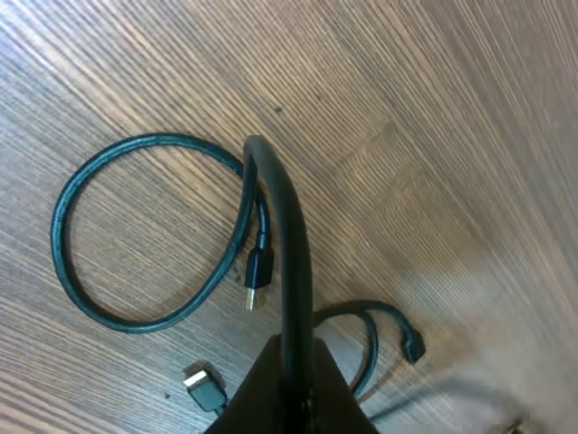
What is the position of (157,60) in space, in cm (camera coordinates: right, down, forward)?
(-5.4, -6.4, 16.0)

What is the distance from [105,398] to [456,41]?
262 millimetres

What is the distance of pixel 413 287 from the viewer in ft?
0.817

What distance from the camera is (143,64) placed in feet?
0.522

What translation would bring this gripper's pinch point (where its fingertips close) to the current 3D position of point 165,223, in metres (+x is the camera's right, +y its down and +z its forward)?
(-0.059, -0.031, 0.089)

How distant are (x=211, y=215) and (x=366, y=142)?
0.088 meters

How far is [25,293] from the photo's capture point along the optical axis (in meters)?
0.176

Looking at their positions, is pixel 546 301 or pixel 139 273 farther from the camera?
pixel 546 301

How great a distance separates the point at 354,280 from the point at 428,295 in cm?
6.0

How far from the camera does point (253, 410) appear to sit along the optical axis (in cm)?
6.0

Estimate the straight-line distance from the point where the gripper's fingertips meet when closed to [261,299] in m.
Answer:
0.121

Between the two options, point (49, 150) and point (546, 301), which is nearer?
point (49, 150)

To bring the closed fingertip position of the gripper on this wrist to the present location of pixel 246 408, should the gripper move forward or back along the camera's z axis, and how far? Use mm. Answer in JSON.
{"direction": "back", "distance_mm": 34}

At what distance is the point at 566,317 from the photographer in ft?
1.040

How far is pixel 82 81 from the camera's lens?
0.508 feet

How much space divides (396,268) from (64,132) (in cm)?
18.8

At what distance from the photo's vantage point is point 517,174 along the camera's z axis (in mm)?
244

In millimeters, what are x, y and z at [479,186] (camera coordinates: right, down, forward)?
(118, -19, 238)

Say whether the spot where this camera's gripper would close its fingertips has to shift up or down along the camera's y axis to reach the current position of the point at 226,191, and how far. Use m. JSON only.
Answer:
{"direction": "up", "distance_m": 0.046}

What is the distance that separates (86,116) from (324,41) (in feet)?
0.353

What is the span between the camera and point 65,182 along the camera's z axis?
165 mm

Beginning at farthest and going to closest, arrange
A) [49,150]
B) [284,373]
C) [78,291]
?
[78,291] → [49,150] → [284,373]

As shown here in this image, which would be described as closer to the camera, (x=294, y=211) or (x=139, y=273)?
(x=294, y=211)

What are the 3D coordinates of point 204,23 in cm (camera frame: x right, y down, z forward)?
(-3.5, -7.9, 16.1)

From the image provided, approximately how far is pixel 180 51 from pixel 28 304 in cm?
13.1

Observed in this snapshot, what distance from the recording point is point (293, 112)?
0.608ft

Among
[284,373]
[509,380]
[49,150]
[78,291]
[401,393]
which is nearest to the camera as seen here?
[284,373]
